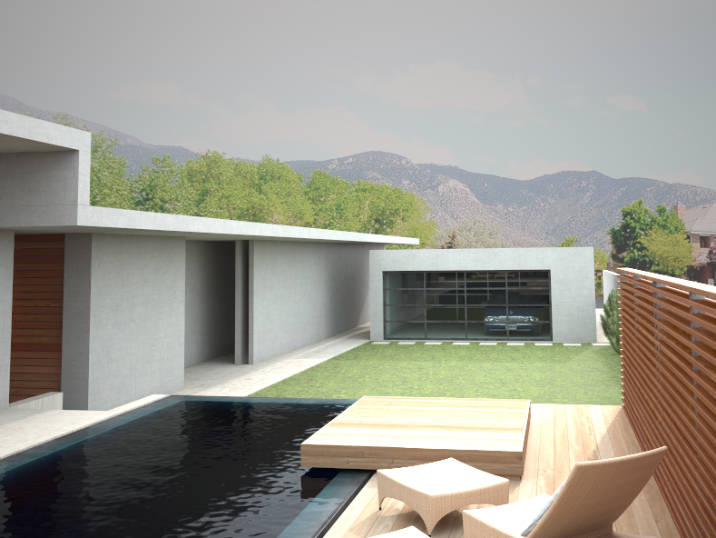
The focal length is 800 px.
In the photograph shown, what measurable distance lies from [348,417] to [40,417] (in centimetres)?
417

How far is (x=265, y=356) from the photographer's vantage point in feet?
67.4

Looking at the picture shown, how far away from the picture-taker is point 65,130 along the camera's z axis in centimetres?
956

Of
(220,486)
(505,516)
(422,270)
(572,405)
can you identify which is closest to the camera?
(505,516)

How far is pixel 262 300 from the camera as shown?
66.7 feet

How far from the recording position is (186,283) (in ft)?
64.0

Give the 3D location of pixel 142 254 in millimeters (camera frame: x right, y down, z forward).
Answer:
(-3816, -279, 14423)

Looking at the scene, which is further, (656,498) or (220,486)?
(220,486)

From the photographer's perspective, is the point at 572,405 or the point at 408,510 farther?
the point at 572,405

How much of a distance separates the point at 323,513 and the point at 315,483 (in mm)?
824

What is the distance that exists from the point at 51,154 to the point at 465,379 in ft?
32.5

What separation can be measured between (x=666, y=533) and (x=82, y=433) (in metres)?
6.40

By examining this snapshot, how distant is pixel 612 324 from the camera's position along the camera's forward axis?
20679 millimetres

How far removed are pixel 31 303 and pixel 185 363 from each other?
254 inches

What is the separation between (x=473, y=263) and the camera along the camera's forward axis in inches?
960

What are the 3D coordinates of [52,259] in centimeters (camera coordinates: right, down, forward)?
(-497, -17, 1333)

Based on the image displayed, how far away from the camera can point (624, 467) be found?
15.1 ft

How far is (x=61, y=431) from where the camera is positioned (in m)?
9.56

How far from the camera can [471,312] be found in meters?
24.6

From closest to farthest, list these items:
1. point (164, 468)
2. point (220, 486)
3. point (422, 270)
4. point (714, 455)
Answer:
1. point (714, 455)
2. point (220, 486)
3. point (164, 468)
4. point (422, 270)

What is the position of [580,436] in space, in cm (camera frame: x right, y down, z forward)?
(237, 177, 870)

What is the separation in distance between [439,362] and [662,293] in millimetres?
13894

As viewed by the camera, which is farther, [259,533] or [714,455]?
[259,533]
